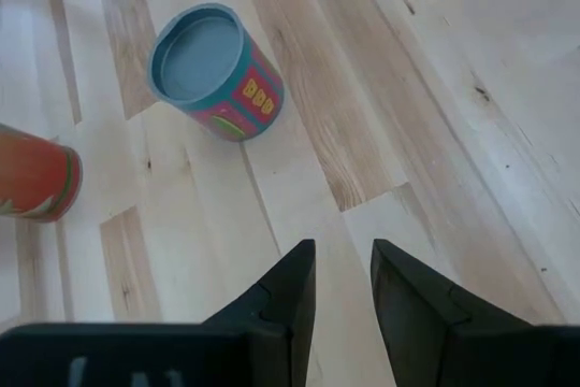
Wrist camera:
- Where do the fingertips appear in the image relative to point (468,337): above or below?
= above
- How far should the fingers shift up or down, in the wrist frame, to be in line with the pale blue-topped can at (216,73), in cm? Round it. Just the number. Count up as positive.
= 5
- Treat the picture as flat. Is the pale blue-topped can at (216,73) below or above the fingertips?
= above
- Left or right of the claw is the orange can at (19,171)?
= left
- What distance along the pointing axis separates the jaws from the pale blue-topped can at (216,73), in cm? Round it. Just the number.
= 12
